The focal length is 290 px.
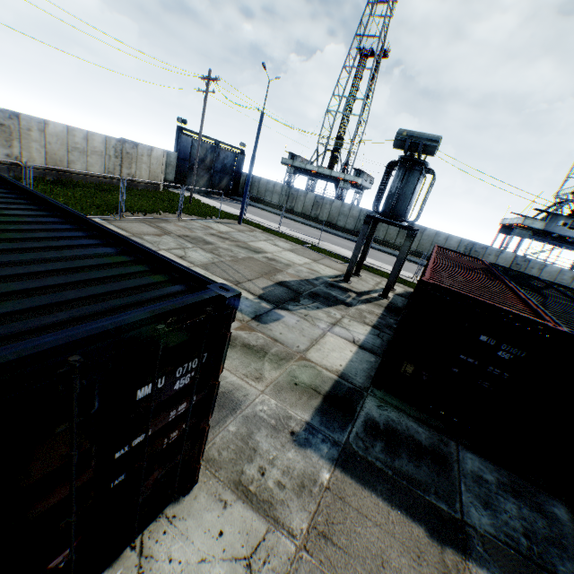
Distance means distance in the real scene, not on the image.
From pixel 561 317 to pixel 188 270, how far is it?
353 inches

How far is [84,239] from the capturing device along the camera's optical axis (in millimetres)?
3576

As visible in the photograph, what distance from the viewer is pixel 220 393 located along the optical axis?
5.73 meters

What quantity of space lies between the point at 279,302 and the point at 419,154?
8.59 meters

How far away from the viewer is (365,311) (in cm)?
1216

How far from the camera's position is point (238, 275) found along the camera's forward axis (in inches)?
474

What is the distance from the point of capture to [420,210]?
535 inches

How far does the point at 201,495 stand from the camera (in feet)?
12.9

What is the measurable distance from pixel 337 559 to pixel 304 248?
17945mm

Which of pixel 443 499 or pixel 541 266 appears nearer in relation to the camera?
pixel 443 499

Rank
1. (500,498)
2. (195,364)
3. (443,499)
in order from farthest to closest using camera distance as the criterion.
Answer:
(500,498)
(443,499)
(195,364)

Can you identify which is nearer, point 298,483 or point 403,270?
point 298,483

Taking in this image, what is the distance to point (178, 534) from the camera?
3.46 metres

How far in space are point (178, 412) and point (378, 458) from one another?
13.4 ft

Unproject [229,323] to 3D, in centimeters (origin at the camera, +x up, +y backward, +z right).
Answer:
(-40, -313, -63)

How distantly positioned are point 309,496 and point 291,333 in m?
4.77

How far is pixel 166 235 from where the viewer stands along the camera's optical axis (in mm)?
14562

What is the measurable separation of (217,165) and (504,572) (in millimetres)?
38170

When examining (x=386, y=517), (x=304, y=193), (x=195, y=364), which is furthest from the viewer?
(x=304, y=193)

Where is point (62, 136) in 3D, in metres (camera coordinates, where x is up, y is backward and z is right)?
(9.58, -18.30, -14.32)

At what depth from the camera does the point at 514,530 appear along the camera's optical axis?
4703 millimetres

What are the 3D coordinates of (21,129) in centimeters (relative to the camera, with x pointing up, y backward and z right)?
(909, -1658, -1531)

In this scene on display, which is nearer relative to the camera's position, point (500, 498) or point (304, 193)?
point (500, 498)
